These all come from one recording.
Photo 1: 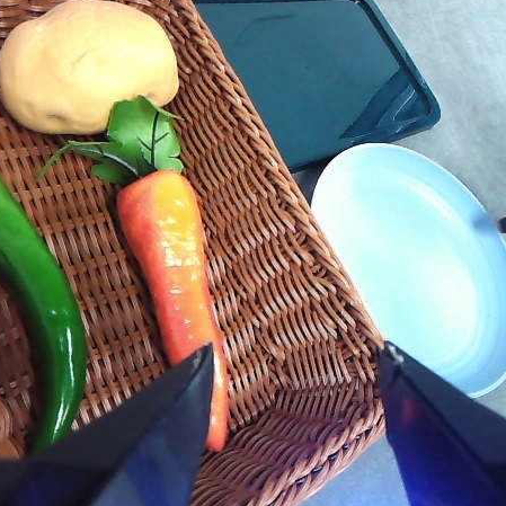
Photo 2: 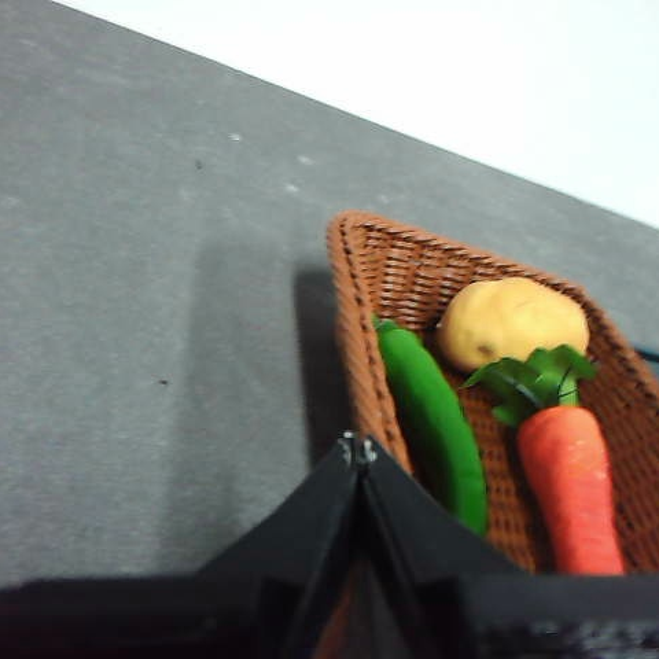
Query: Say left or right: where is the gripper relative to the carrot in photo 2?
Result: Left
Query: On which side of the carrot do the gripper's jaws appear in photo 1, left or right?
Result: Right
